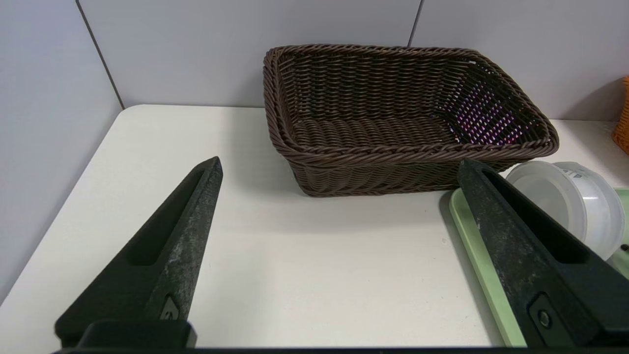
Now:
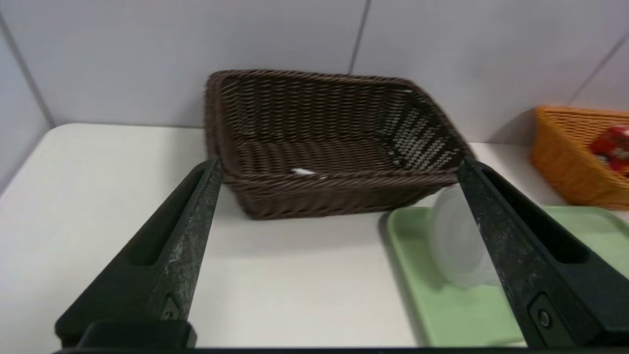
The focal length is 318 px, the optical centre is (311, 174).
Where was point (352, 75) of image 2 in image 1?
[411, 48]
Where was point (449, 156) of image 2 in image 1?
[520, 131]
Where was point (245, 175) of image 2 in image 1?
[308, 148]
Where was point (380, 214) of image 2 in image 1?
[441, 193]
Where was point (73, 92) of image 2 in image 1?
[141, 75]
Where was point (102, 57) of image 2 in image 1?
[166, 39]
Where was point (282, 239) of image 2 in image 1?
[340, 216]
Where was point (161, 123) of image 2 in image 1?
[222, 103]
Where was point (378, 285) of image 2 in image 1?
[441, 265]
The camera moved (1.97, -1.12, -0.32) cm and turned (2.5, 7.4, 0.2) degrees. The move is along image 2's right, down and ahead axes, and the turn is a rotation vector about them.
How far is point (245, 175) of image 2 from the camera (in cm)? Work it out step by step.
In image 1: (308, 148)
Lens distortion: small
With the camera's turn undone = (308, 148) rotated by (-2.5, -7.4, -0.2) degrees = (267, 162)
Shift in x = 267 - 245 = 22 px
Pixels from centre = 267 - 311 = -44 px
Depth = (focal length * move right - pixels from centre * move ahead) / shift = (318 * 1.97 - (-44) * (-0.32)) / 22 = (626.46 - 14.08) / 22 = 612.38 / 22 = 27.8 cm
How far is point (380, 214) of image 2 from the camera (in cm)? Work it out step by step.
In image 1: (441, 193)
Lens distortion: small
With the camera's turn undone = (441, 193) rotated by (-2.5, -7.4, -0.2) degrees = (396, 206)
Shift in x = 396 - 380 = 16 px
Pixels from centre = 396 - 311 = 85 px
Depth = (focal length * move right - pixels from centre * move ahead) / shift = (318 * 1.97 - 85 * (-0.32)) / 16 = (626.46 - (-27.2)) / 16 = 653.66 / 16 = 40.9 cm
